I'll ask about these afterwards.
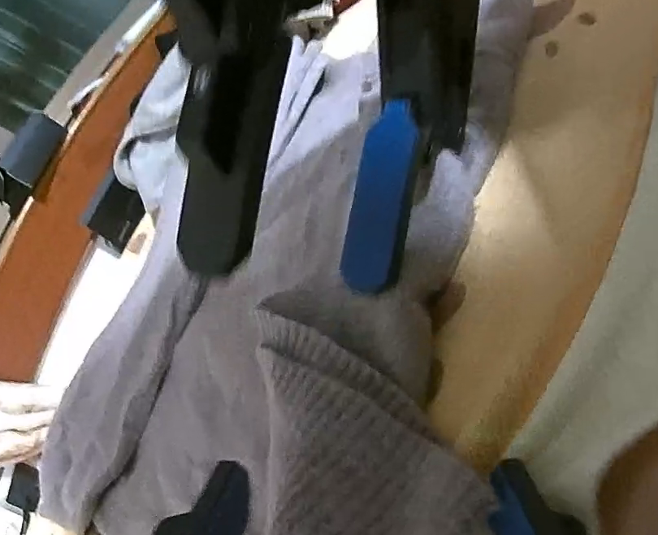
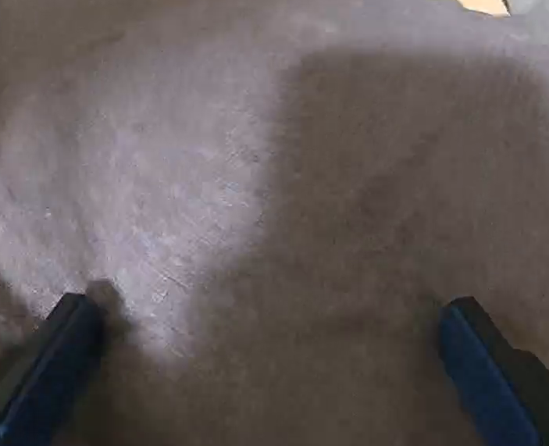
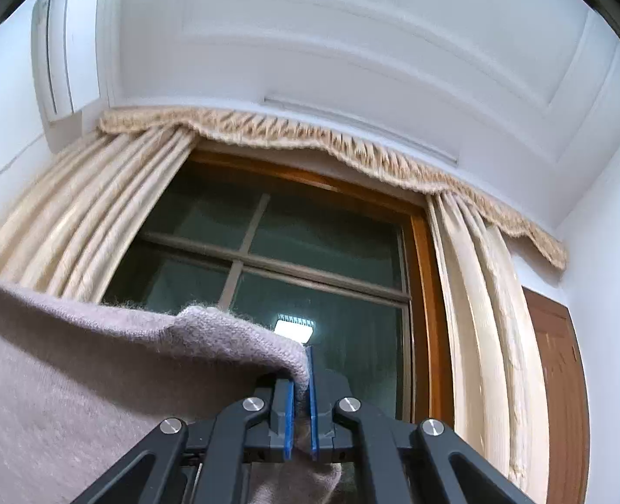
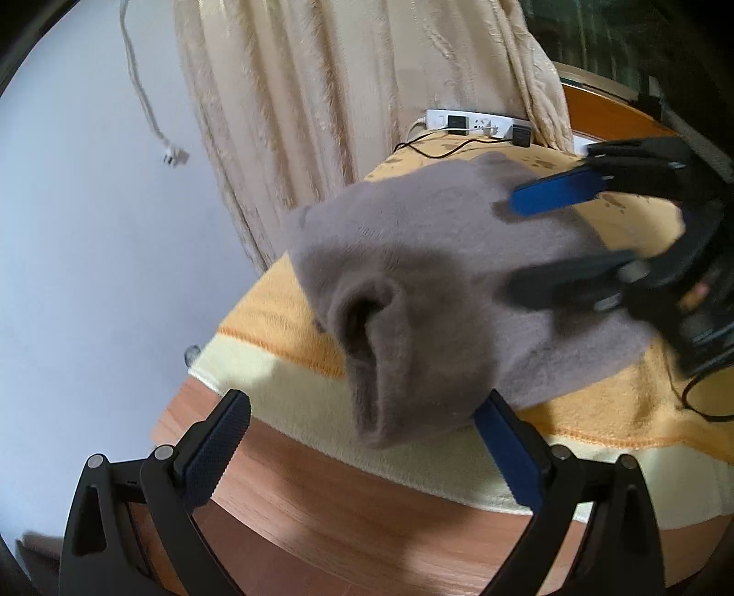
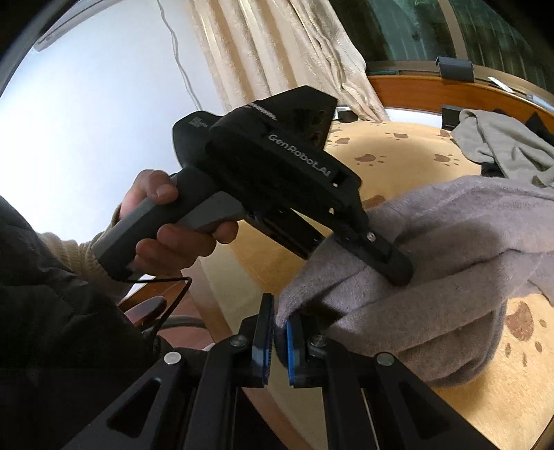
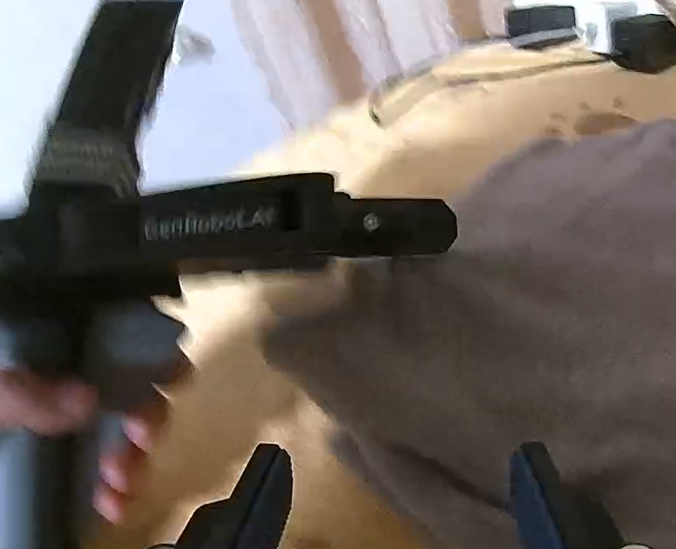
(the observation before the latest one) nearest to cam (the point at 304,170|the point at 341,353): point at 341,353
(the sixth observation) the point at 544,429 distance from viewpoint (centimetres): 15
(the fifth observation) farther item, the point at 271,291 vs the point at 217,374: point at 271,291
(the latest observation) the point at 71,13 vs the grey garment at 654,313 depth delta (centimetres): 67
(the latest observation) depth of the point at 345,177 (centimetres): 39
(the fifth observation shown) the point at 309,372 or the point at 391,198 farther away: point at 391,198
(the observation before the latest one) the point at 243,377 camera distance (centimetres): 7
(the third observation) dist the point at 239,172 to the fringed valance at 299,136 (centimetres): 34
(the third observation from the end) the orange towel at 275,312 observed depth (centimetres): 21
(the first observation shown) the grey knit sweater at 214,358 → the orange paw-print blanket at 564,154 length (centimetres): 19
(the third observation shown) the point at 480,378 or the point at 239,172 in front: point at 480,378
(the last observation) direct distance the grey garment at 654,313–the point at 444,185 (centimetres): 18
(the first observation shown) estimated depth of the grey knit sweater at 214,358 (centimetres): 25
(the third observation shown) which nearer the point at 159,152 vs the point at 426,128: point at 159,152
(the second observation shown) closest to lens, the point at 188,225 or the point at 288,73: point at 188,225
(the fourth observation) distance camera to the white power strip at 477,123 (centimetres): 46
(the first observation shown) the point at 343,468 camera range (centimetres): 12
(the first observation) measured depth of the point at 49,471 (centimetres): 37
